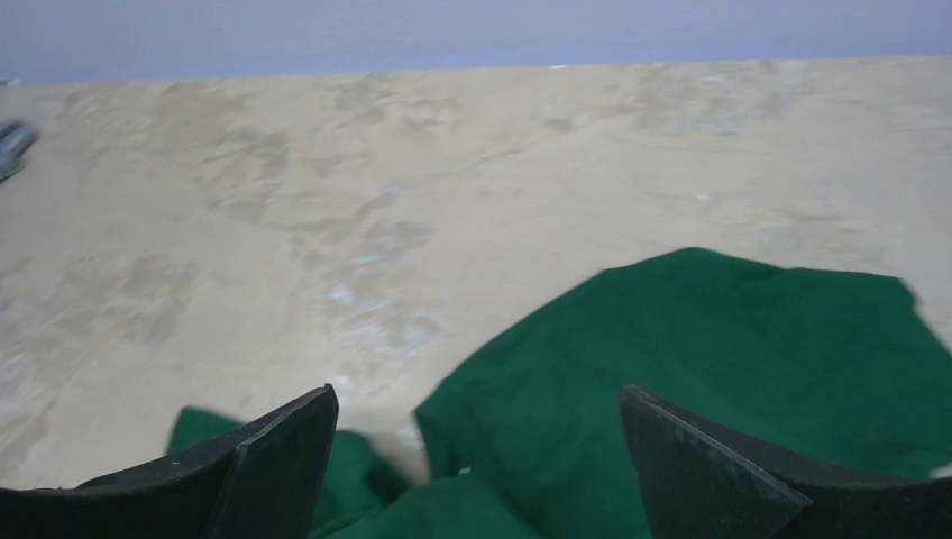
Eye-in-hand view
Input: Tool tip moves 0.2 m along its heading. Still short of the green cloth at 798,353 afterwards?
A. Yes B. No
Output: B. No
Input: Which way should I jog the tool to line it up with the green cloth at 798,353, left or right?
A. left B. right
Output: B. right
